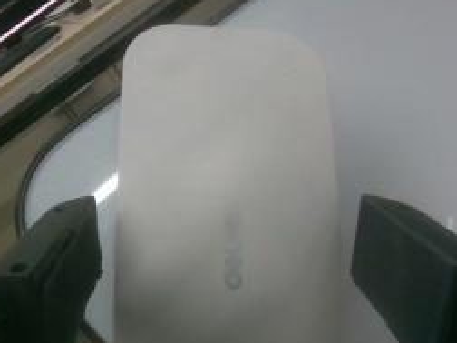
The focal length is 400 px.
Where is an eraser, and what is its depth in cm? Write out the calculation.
Position in the image: (222, 205)
Opposite edges: (116, 219), (338, 219)
Apparent span = 338 - 116 = 222 px
Actual span ≈ 5.3 cm
Depth = focal length * actual span / apparent span = 400 * 5.3 / 222 = 9.5 cm
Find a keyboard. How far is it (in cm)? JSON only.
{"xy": [6, 66], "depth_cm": 141.6}
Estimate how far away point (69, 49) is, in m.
1.285
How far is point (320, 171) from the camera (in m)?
0.098
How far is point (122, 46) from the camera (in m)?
1.063
